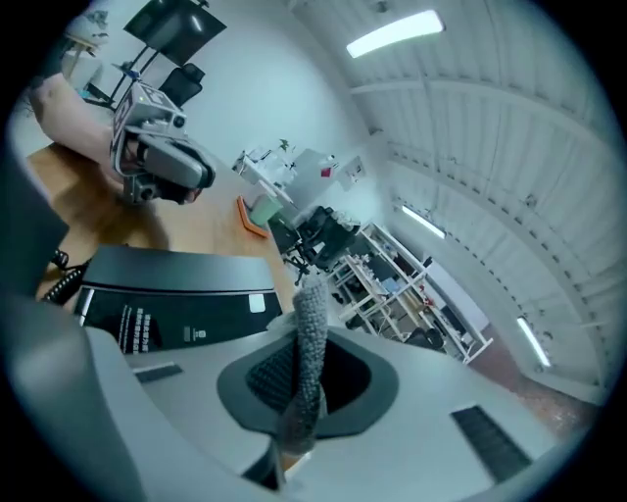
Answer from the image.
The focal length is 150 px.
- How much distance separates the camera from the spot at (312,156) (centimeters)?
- 188.7 cm
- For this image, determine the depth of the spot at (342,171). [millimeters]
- 2351 mm
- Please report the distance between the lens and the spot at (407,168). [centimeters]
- 224.6 cm
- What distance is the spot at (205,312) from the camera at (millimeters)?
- 93 mm
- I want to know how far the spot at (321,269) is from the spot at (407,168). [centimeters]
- 238.5 cm
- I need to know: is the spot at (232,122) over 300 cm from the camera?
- no
